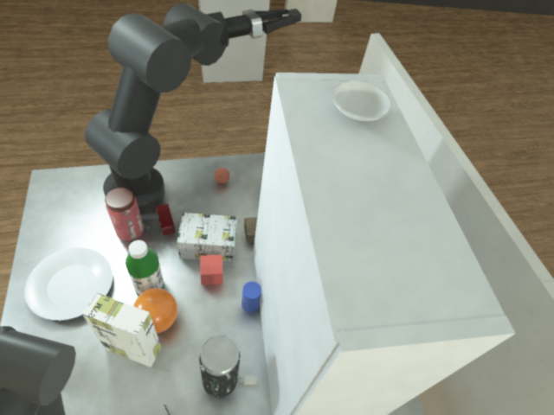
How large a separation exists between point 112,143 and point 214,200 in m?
0.280

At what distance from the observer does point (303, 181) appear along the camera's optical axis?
16.64 inches

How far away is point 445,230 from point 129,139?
1.999 ft

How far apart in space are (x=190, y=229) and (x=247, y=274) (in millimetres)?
155

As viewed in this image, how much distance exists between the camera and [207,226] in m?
0.843

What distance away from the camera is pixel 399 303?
345mm

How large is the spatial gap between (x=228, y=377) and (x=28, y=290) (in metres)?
0.444

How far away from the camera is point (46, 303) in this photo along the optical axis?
75.6 centimetres

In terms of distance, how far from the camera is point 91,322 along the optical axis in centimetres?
62.0

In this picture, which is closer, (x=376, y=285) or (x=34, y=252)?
(x=376, y=285)

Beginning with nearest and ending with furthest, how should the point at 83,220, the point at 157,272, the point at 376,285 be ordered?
the point at 376,285, the point at 157,272, the point at 83,220

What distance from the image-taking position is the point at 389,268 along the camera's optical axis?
1.204 feet

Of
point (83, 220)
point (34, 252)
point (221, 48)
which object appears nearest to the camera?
point (34, 252)

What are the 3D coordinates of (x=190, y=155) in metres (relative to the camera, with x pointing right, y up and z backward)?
(-0.421, 0.256, -1.930)

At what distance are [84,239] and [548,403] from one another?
87.4 centimetres

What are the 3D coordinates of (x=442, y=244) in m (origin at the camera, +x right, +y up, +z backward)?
(0.165, -0.037, -0.392)

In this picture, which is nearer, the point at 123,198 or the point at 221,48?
the point at 123,198

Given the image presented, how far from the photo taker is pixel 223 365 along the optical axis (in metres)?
0.592

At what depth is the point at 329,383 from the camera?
391mm

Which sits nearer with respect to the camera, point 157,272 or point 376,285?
point 376,285

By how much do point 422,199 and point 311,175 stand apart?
0.404 ft

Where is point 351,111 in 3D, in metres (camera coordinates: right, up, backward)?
(0.095, 0.123, -0.503)

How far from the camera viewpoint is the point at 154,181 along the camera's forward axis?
0.941 metres
